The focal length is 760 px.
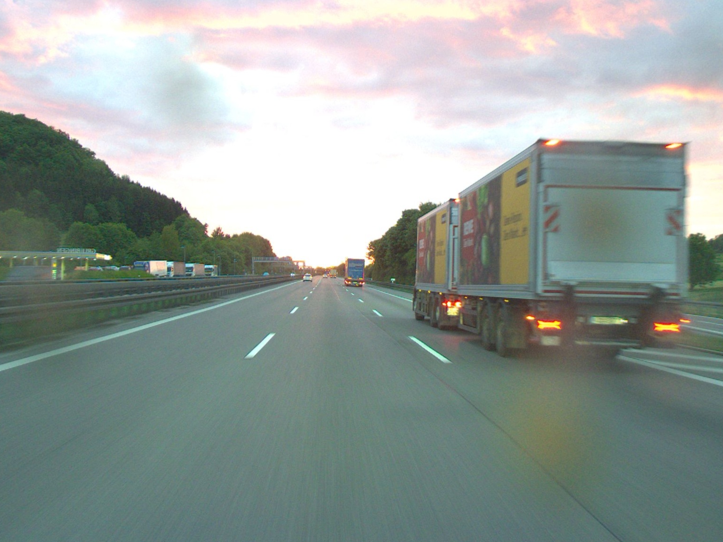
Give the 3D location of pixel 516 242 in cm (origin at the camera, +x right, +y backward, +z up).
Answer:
(288, -1427, 51)

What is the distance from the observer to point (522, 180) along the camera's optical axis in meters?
14.0

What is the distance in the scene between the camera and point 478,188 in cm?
1791

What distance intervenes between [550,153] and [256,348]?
26.0 ft

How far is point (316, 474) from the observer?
6.04 meters

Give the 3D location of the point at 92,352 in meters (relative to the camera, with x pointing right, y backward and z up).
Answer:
(-5.46, -15.37, -1.57)

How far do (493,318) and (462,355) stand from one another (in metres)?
1.18

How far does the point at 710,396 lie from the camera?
11.4 m

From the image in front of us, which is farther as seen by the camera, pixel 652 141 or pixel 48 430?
pixel 652 141

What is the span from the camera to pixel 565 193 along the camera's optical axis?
11.8m

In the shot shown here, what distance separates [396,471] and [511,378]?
21.6ft

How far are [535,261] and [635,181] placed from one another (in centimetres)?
210

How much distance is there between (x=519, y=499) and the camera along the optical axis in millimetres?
5542

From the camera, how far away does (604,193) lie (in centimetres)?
1193

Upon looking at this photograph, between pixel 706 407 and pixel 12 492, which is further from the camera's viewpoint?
pixel 706 407

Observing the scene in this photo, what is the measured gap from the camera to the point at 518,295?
46.8 ft

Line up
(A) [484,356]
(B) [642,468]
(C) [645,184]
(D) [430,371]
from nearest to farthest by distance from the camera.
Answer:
(B) [642,468] < (C) [645,184] < (D) [430,371] < (A) [484,356]

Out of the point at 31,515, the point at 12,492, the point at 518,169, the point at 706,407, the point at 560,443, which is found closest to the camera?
the point at 31,515

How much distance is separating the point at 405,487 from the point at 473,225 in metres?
13.1

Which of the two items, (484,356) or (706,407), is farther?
(484,356)

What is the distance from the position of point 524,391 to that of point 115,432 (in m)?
5.81

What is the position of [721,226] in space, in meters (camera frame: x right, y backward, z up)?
(5.65, -12.06, 0.66)

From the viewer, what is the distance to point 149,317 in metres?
27.3
